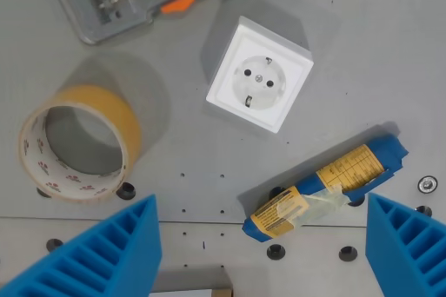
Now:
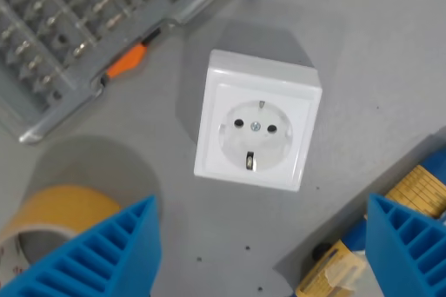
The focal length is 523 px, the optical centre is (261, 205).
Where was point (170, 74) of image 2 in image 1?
[205, 24]
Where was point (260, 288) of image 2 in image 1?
[222, 211]
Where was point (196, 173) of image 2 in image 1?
[207, 99]
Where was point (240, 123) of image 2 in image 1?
[248, 73]
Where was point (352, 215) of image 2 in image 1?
[308, 170]
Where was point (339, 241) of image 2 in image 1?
[293, 186]
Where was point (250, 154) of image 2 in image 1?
[250, 97]
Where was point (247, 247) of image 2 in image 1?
[221, 175]
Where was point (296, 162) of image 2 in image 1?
[281, 111]
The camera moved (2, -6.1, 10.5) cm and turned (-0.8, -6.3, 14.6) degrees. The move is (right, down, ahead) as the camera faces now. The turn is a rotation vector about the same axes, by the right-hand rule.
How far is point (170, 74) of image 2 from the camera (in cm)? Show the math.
Match in image 1: (205, 24)
Lens distortion: small
Without the rotation = (205, 24) rotated by (0.8, 6.3, -14.6) degrees = (218, 30)
Disparity in x = 218 - 170 = 48 px
Pixels from centre = 218 - 261 = -43 px
Depth = (focal length * move right - pixels from centre * move ahead) / disparity = (523 * 2 - (-43) * 10.5) / 48 = (1046 - (-451.5)) / 48 = 1497.5 / 48 = 31.2 cm
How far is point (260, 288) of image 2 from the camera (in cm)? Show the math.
Match in image 1: (222, 211)
Lens distortion: small
Without the rotation = (222, 211) rotated by (0.8, 6.3, -14.6) degrees = (281, 206)
Disparity in y = 206 - 288 = -82 px
Pixels from centre = 206 - 205 = 1 px
Depth = (focal length * move down - pixels from centre * move ahead) / disparity = (523 * (-6.1) - 1 * 10.5) / (-82) = (-3190.3 - 10.5) / (-82) = -3200.8 / (-82) = 39.0 cm
